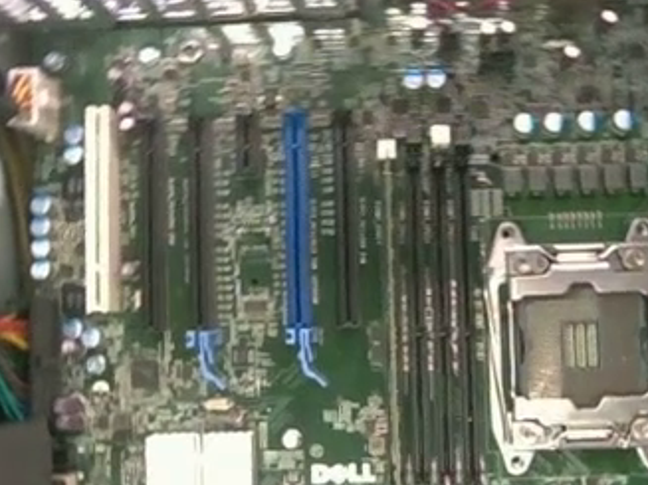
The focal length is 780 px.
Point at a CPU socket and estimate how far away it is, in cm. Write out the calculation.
Location: (589, 375)
Opposite edges: (581, 244), (591, 448)
Apparent size = √((591 - 581)² + (448 - 244)²) = 204 px
True size ≈ 8.3 cm
Distance = focal length × true size / apparent size = 780 × 8.3 / 204 = 31.7 cm
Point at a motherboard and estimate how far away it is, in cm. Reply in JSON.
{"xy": [431, 262], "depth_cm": 32.6}
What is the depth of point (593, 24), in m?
0.330
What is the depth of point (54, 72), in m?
0.339
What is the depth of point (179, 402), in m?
0.327
